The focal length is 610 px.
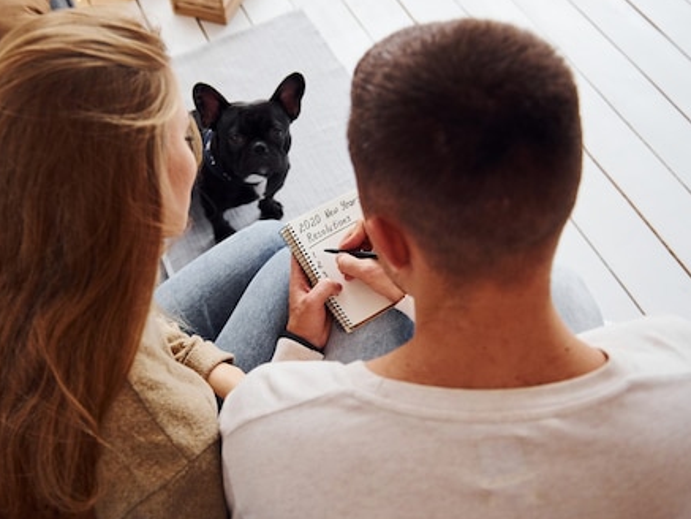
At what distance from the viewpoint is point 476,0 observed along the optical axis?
2385 mm

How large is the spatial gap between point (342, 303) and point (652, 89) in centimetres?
159

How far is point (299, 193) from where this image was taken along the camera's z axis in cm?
199

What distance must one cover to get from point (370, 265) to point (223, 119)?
2.20ft

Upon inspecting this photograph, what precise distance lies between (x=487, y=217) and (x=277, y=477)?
1.12ft

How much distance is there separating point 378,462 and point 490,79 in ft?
1.24

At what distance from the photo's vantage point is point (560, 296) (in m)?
1.14

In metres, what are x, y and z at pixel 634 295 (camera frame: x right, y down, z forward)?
(0.80, 0.10, 1.80)

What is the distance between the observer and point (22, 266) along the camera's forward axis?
68 cm

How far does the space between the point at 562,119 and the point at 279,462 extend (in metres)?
0.45

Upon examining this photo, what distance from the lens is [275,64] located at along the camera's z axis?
2.24 meters

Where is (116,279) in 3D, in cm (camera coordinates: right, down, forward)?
(-27, 2, 71)

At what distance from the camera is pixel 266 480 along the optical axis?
2.16 ft

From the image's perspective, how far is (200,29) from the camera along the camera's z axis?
236 cm

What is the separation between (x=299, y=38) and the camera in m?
2.30

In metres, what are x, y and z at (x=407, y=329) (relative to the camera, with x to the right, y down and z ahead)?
(0.11, 0.13, 1.14)

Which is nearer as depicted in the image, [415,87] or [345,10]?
[415,87]

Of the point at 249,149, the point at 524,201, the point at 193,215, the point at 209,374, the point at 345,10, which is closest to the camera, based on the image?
the point at 524,201

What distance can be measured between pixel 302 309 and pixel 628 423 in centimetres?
63

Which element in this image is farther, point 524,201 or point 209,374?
point 209,374

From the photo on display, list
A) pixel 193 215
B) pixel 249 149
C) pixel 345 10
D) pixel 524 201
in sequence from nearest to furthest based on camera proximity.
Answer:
pixel 524 201, pixel 249 149, pixel 193 215, pixel 345 10

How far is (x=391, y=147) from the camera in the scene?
0.61 metres

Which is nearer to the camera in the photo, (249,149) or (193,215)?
(249,149)
